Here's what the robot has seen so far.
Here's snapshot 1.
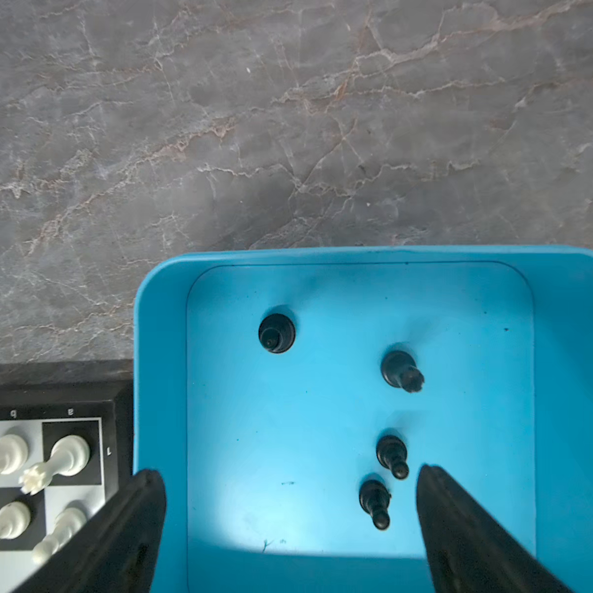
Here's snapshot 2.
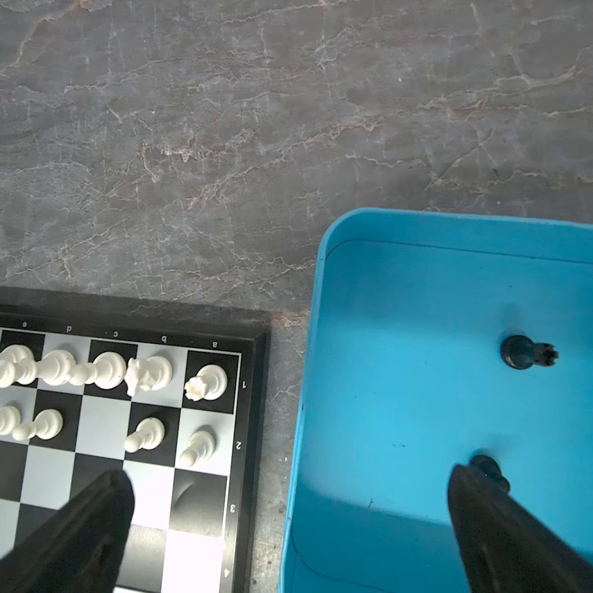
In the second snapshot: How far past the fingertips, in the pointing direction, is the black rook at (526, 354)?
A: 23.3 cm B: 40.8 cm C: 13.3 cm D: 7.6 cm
D: 7.6 cm
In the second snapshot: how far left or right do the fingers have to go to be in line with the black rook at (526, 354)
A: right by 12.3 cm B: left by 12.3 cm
A: right by 12.3 cm
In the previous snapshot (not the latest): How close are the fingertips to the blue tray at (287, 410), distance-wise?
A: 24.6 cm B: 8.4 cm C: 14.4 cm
B: 8.4 cm
